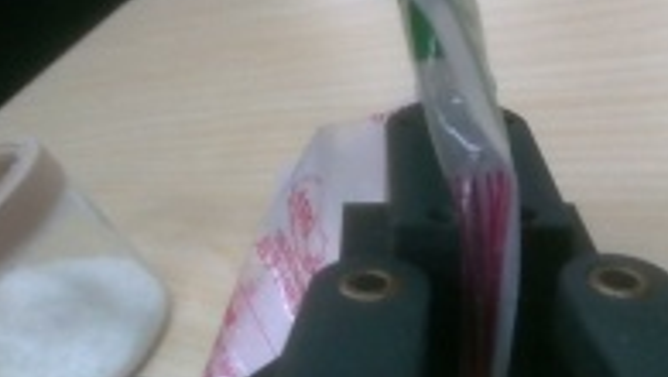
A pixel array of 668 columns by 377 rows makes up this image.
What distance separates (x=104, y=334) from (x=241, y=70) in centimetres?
24.2

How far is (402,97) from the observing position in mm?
377

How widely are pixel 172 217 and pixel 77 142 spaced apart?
7.42 inches

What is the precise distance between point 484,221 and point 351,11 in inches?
16.86

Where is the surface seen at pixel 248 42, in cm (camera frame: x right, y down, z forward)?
(-6.1, -10.6, 53.8)

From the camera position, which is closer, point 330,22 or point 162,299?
point 162,299

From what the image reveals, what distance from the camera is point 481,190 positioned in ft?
0.272

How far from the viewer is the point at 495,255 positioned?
0.079 meters

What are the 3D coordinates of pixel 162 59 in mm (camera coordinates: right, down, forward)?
(-136, -103, 596)

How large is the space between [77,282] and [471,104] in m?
0.240

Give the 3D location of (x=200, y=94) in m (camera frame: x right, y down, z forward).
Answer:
(-0.090, -0.065, 0.508)

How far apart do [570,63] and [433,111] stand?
25.8 cm

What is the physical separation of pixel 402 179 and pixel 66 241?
23.0 cm

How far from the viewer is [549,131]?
30.1cm

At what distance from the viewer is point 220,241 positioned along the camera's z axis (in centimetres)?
36.1

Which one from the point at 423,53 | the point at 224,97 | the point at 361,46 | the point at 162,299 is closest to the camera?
the point at 423,53

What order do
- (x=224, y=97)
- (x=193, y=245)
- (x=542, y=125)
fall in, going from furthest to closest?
(x=224, y=97)
(x=193, y=245)
(x=542, y=125)

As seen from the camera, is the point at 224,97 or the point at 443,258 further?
the point at 224,97

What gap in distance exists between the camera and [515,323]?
0.262 feet

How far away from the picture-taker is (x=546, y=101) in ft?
1.042

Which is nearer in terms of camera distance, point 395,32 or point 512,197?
point 512,197

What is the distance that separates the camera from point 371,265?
7.5cm

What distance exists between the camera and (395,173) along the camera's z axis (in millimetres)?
91
